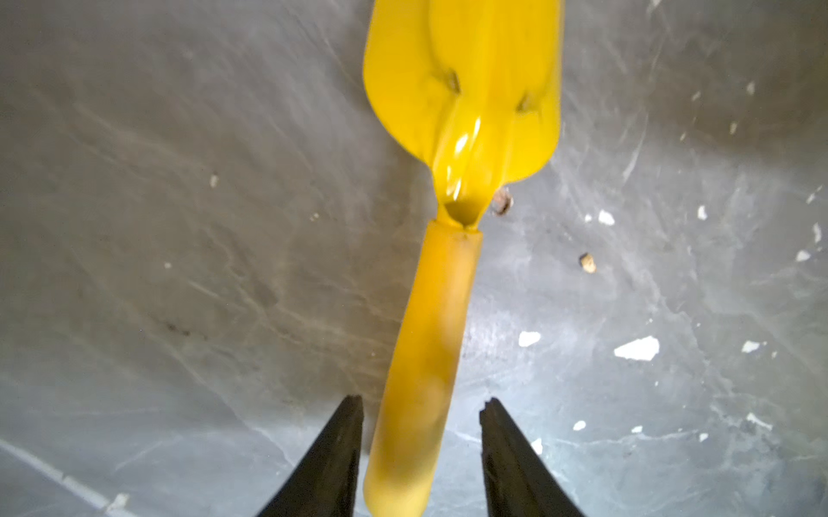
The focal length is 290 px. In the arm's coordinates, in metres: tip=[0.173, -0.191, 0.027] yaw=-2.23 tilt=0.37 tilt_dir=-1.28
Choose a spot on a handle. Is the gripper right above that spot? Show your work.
Handle: at (427, 352)
Going straight down, the gripper lands at: (414, 414)
Error right in the picture ≈ 0.004 m
Error up in the picture ≈ 0.023 m
Picture right, in the arm's axes = (cos(yaw), sin(yaw)) = (cos(-2.23), sin(-2.23)) = (-0.612, -0.790)
Picture up, in the arm's axes = (-sin(yaw), cos(yaw)) = (0.790, -0.612)
Move = error right × picture right + error up × picture up = 0.004 × (-0.612, -0.790) + 0.023 × (0.790, -0.612) = (0.016, -0.017) m
Goal = tip + move = (0.173, -0.191) + (0.016, -0.017) = (0.189, -0.208) m
Distance to move = √(0.016² + (-0.017)²) = 0.023 m
Lined up (within 0.02 m)? 0.023 ≥ 0.02, so no
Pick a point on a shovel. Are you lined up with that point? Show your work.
Shovel: at (461, 67)
Going straight down, the gripper lands at: (414, 414)
Error right in the picture ≈ 0.012 m
Error up in the picture ≈ 0.097 m
Picture right, in the arm's axes = (cos(yaw), sin(yaw)) = (cos(-2.23), sin(-2.23)) = (-0.612, -0.790)
Picture up, in the arm's axes = (-sin(yaw), cos(yaw)) = (0.790, -0.612)
Move = error right × picture right + error up × picture up = 0.012 × (-0.612, -0.790) + 0.097 × (0.790, -0.612) = (0.069, -0.069) m
Goal = tip + move = (0.173, -0.191) + (0.069, -0.069) = (0.242, -0.260) m
Distance to move = √(0.069² + (-0.069)²) = 0.098 m
Lined up (within 0.02 m)? 0.098 ≥ 0.02, so no
